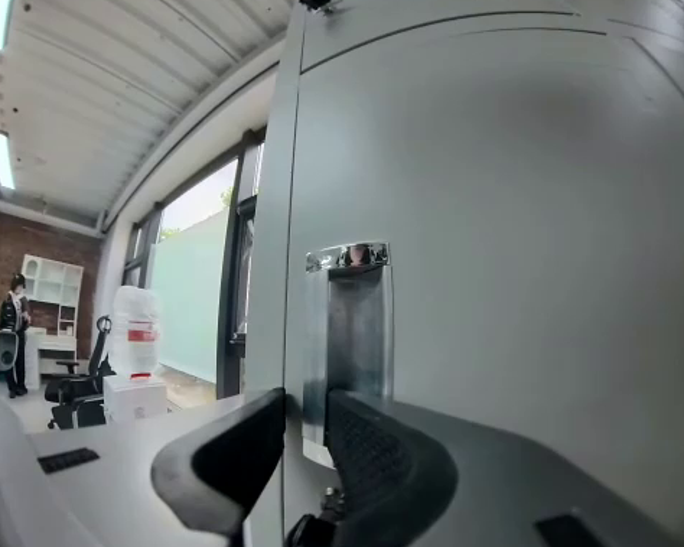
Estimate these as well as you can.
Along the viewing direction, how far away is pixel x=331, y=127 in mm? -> About 122mm
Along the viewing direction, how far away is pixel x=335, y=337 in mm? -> About 104mm
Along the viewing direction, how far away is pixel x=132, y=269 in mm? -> About 2090mm
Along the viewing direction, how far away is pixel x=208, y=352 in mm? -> About 1238mm
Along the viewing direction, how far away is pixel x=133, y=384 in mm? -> About 667mm
